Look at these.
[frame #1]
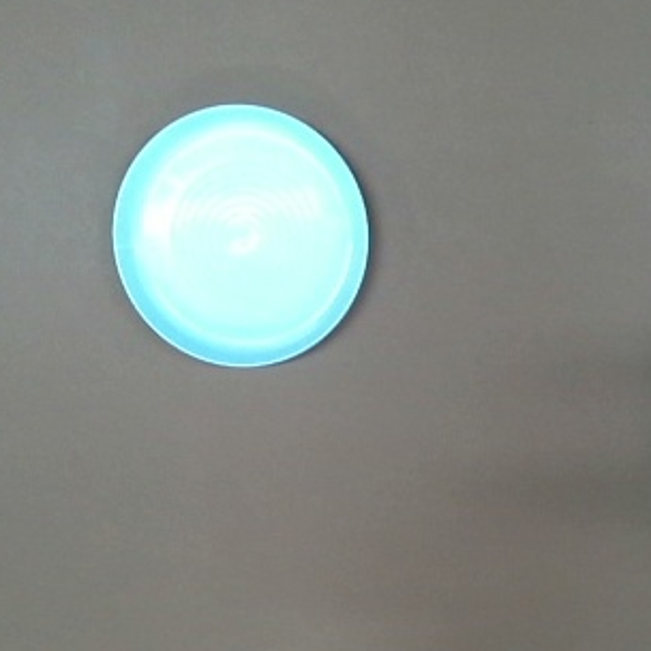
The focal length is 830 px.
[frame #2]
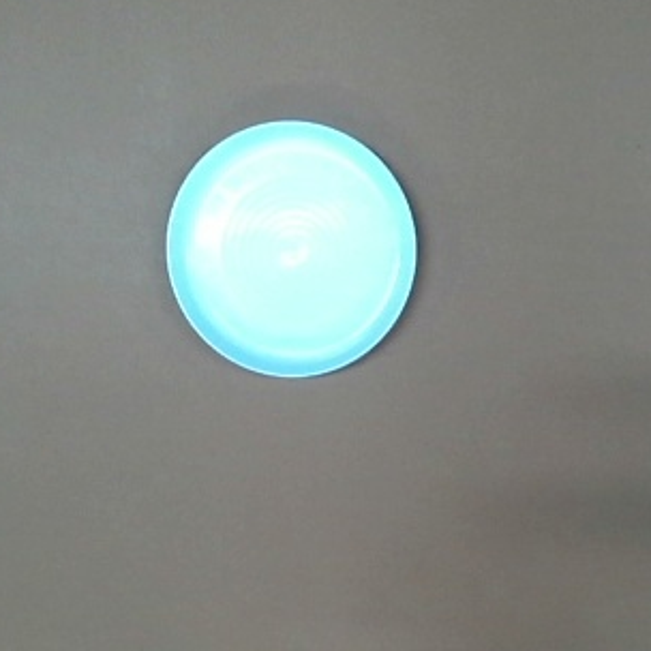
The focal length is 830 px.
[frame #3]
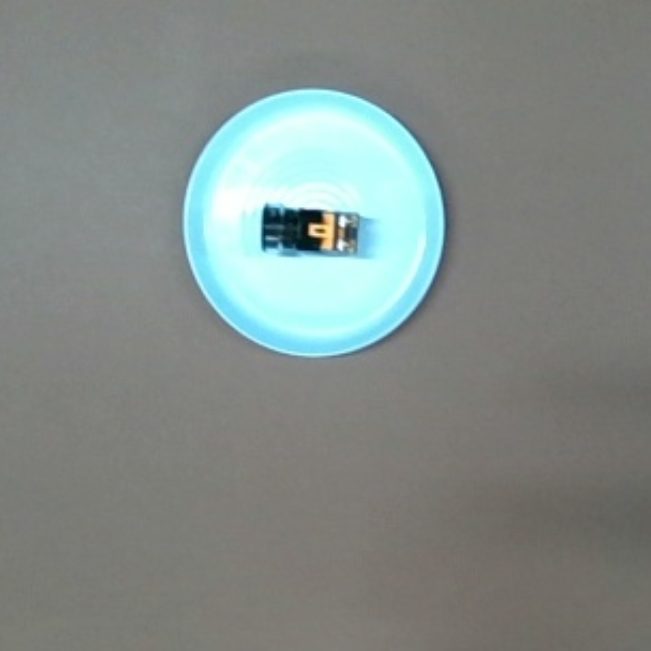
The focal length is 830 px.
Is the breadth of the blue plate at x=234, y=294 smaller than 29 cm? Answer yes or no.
Yes
